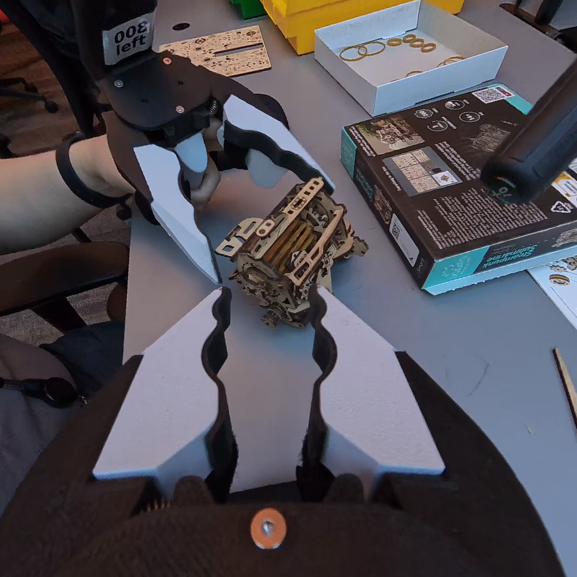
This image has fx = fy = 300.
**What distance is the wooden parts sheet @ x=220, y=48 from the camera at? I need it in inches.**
approx. 21.6 inches

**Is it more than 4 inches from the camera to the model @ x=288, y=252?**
yep

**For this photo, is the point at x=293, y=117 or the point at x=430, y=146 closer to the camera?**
the point at x=430, y=146

